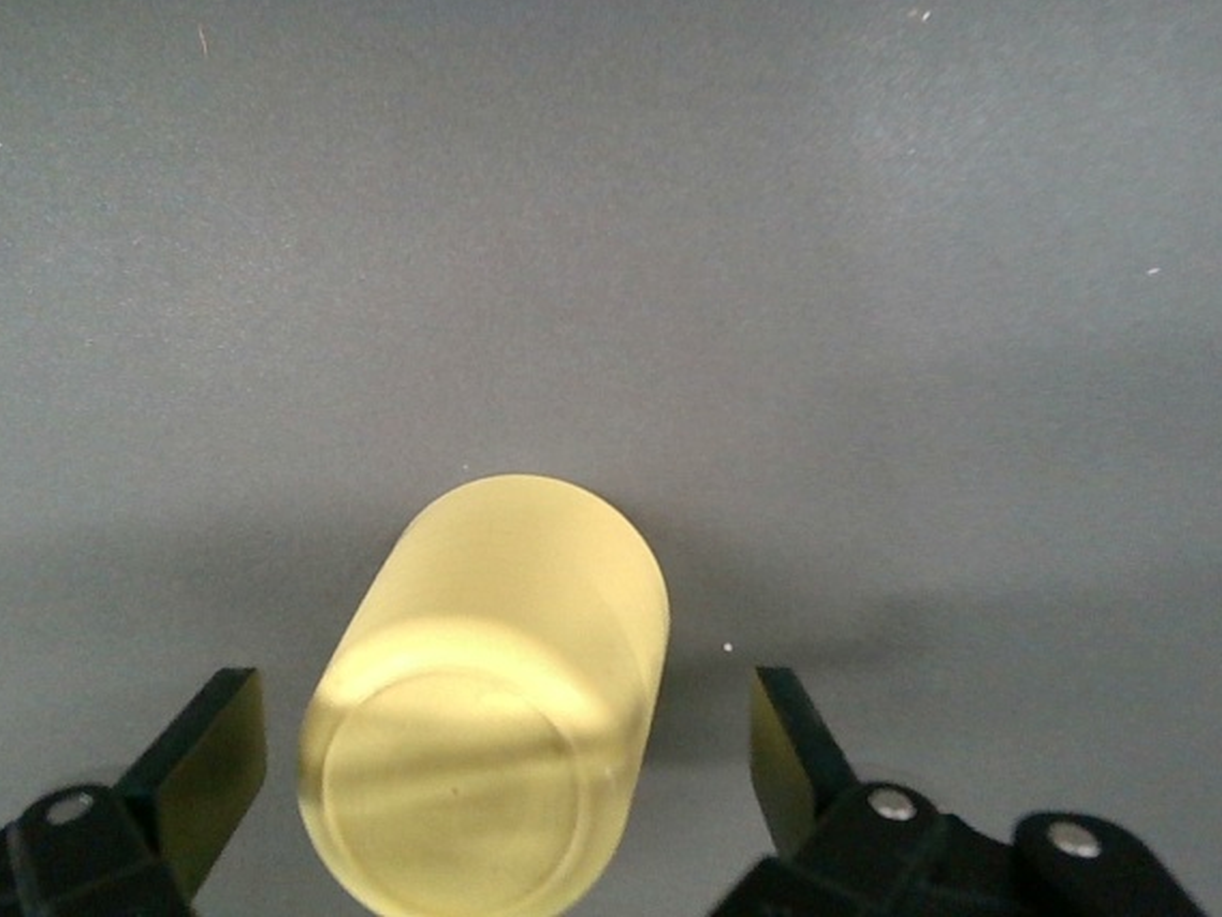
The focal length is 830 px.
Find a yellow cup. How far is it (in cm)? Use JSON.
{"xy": [475, 735], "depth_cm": 13.1}
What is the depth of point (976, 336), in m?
0.20
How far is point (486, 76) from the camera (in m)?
0.20
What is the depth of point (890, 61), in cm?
19.7
